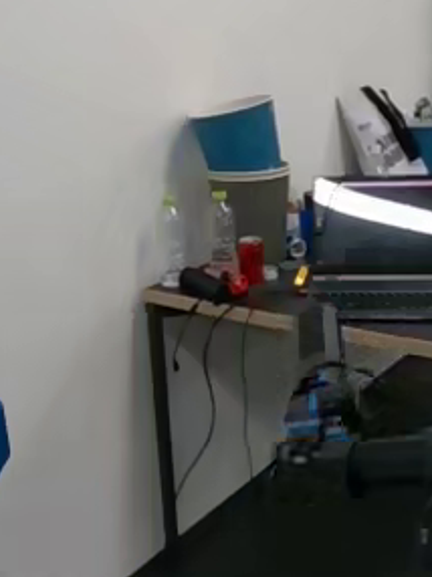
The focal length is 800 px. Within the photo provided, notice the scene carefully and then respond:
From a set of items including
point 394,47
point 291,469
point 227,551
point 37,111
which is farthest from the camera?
point 394,47

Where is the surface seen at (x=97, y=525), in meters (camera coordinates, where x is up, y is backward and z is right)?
(-0.504, -1.814, -0.249)

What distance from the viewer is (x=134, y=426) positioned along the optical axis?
1850 mm

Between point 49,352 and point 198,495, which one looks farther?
point 198,495

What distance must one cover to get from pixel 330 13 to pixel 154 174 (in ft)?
2.84

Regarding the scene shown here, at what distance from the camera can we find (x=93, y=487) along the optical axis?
1782 mm

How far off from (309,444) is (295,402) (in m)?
0.05

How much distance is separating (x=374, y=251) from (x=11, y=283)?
73.8 centimetres

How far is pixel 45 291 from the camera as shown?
1.59 meters

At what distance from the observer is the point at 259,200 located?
1.79 meters

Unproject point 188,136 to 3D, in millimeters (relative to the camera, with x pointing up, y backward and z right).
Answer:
(357, -1841, -63)

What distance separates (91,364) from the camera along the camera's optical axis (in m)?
1.72

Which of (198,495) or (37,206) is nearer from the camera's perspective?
(37,206)

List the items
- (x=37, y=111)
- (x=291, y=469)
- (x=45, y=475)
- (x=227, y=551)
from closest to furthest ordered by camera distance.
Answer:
(x=291, y=469), (x=37, y=111), (x=45, y=475), (x=227, y=551)

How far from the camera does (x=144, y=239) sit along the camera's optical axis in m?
1.78

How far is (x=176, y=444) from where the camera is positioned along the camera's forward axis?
1.96 m

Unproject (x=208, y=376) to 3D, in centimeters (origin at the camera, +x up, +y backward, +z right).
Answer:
(-21.0, -200.3, -1.3)

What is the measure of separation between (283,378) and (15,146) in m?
1.08

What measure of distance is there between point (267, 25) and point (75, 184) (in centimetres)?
75.1

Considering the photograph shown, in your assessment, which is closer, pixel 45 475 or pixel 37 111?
pixel 37 111

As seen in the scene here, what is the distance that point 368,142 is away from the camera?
232.6cm

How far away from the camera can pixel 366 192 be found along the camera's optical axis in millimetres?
1726

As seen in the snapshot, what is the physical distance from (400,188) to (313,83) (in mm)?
644
